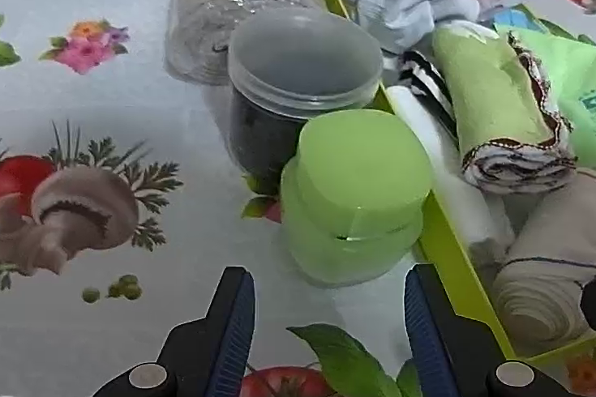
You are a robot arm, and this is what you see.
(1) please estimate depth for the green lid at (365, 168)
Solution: Roughly 0.177m.
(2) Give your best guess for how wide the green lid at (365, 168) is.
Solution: My estimate is 0.050m.
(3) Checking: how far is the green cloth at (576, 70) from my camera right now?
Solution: Its depth is about 0.275m.
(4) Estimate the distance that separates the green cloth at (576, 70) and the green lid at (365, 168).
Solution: Just about 0.179m.
